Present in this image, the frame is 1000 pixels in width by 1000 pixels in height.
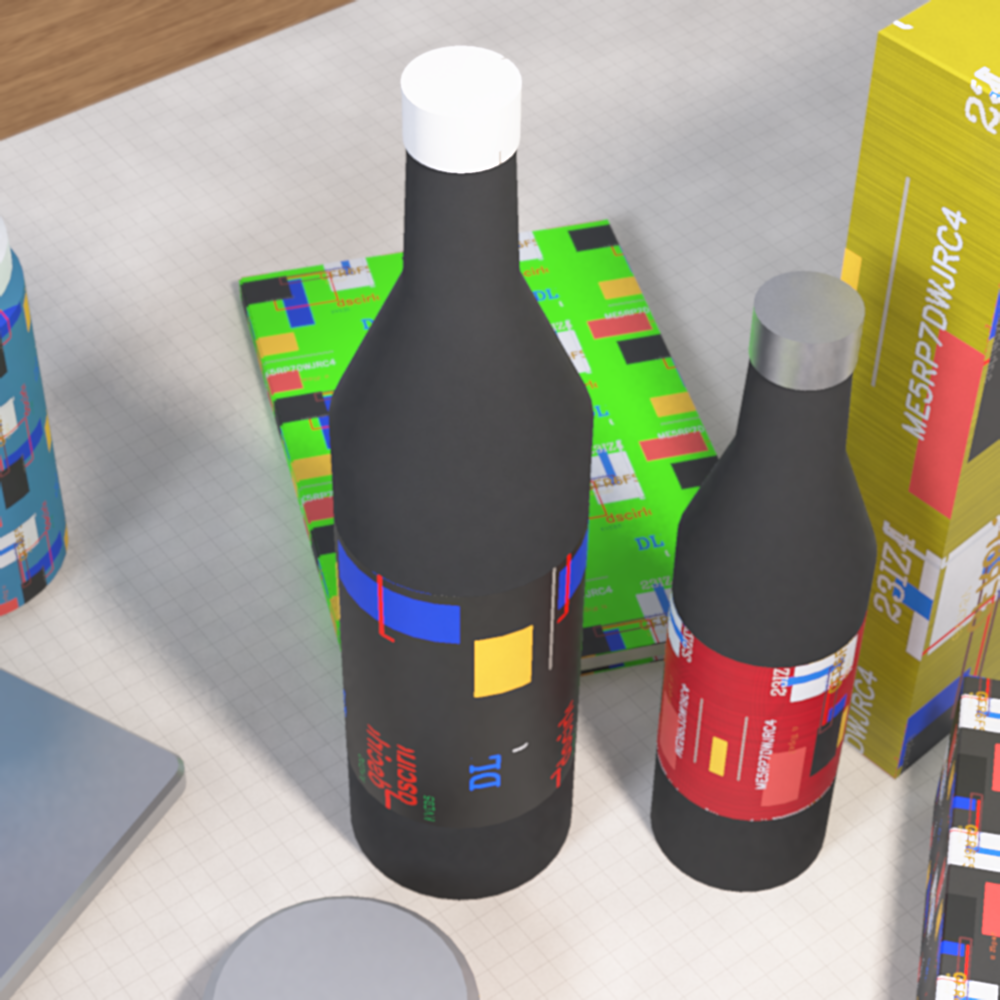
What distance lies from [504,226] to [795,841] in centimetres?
25.9

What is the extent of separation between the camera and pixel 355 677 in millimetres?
730

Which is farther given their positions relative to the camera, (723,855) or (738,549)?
(723,855)

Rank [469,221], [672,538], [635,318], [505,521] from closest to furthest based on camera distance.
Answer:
[469,221] → [505,521] → [672,538] → [635,318]

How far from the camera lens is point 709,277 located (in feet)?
3.304

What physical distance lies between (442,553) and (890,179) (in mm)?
165

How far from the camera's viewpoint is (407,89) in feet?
1.944

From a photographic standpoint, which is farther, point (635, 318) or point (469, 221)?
point (635, 318)

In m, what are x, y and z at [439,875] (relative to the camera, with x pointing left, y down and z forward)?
(0.020, 0.123, 0.775)

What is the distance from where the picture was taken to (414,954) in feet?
2.389

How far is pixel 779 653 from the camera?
2.298 feet

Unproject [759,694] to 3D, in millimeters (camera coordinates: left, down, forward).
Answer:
(-78, 59, 714)

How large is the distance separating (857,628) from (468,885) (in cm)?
16.1

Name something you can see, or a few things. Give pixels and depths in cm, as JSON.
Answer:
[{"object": "bottle", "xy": [768, 607], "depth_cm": 68.8}]

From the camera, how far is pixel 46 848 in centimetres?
78.2

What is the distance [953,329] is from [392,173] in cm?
42.2

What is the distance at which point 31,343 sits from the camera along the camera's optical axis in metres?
0.811

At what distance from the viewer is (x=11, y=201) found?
1037 mm
